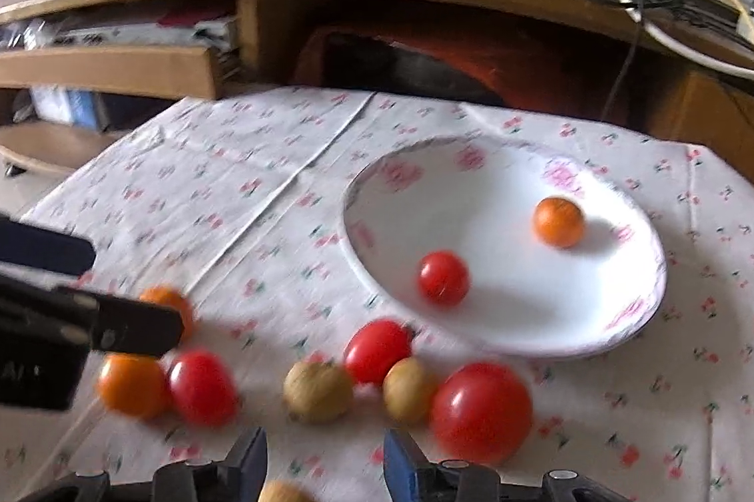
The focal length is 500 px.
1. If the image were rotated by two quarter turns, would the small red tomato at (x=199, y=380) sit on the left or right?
right
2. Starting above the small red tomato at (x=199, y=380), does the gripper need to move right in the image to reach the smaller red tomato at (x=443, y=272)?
yes
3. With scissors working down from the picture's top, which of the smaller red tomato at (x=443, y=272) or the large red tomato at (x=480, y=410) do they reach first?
the smaller red tomato
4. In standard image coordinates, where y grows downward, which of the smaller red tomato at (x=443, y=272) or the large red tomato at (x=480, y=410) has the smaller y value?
the smaller red tomato
